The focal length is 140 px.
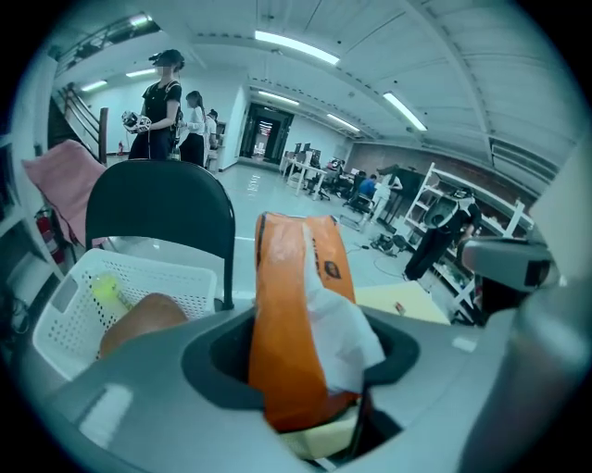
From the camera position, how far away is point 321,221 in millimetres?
108

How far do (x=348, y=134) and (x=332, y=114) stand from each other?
1.250 m

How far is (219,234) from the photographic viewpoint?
288 millimetres

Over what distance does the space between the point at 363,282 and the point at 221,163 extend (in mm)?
4074

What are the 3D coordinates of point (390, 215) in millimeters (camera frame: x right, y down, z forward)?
(2715, -619, 3525)

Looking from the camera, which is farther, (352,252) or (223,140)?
(223,140)

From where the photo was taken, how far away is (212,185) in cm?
27.3

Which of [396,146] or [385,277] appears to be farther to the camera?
[396,146]

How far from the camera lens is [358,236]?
2.318 metres

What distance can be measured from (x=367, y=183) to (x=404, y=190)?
3.351ft

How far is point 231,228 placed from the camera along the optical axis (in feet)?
0.973

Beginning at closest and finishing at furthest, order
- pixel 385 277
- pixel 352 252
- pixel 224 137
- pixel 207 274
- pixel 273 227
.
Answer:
pixel 273 227, pixel 207 274, pixel 385 277, pixel 352 252, pixel 224 137

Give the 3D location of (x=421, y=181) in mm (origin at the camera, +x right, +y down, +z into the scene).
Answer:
(3071, -1352, 2561)

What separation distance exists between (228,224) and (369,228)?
320.3 cm

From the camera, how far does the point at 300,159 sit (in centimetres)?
321.9

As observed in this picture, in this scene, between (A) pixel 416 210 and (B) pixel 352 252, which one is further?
(A) pixel 416 210

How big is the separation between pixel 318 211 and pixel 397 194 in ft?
8.273

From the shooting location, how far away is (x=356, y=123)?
12.270ft

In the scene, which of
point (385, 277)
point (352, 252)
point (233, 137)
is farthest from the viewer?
point (233, 137)

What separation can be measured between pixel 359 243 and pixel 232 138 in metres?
4.251

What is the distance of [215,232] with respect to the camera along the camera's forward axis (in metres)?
0.286

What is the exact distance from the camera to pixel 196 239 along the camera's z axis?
28.0 centimetres

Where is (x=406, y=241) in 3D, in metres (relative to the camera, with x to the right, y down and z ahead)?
(2.466, 0.104, 2.629)
